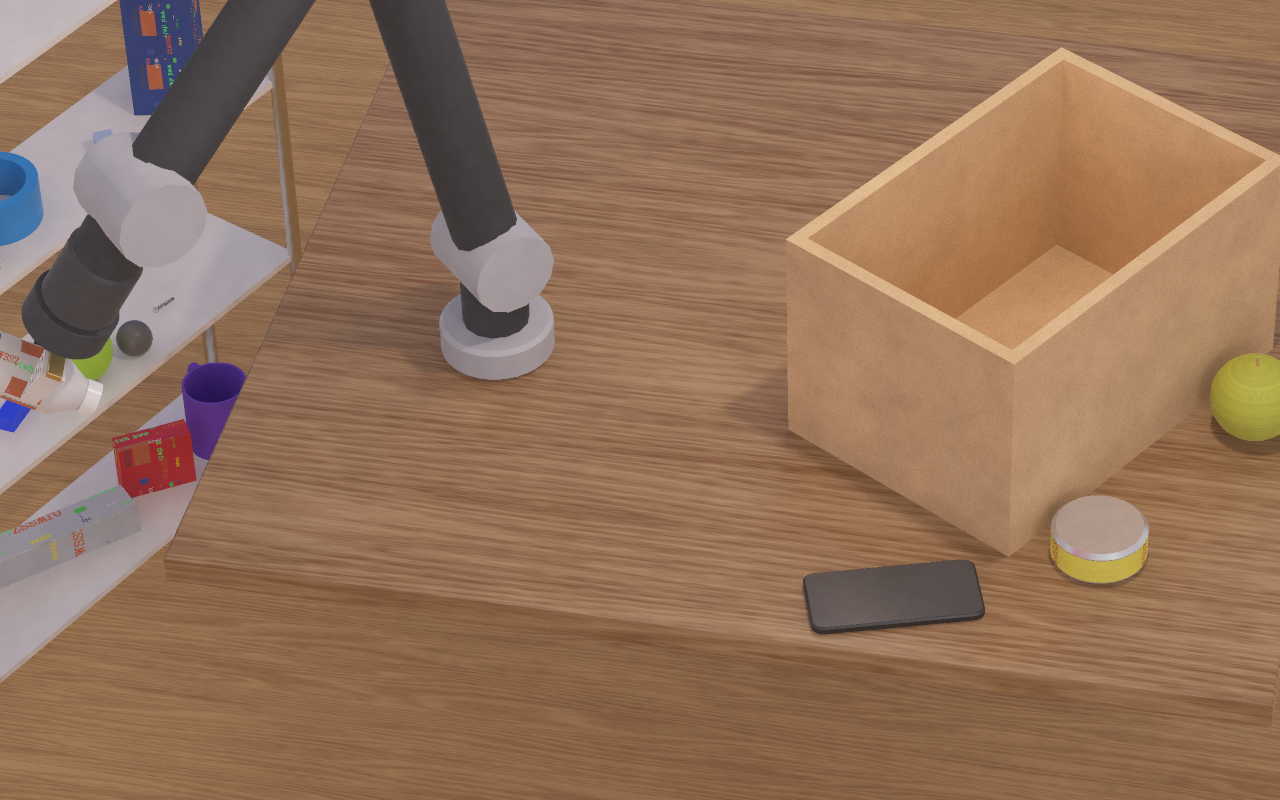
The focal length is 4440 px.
* **depth of the spot at pixel (229, 747) (m):** 4.73
* **depth of the phone at (893, 596) (m):** 3.86
* **depth of the can at (1099, 539) (m):** 3.86
* **depth of the spot at pixel (272, 313) (m):** 5.28
* **depth of the spot at pixel (135, 145) (m):** 3.69
* **depth of the bottle at (22, 369) (m):** 3.83
* **foreground pick, the spot at pixel (1033, 17) vs the spot at pixel (435, 706):** spot at pixel (435, 706)
* **the spot at pixel (942, 319) camera distance (m):** 3.81
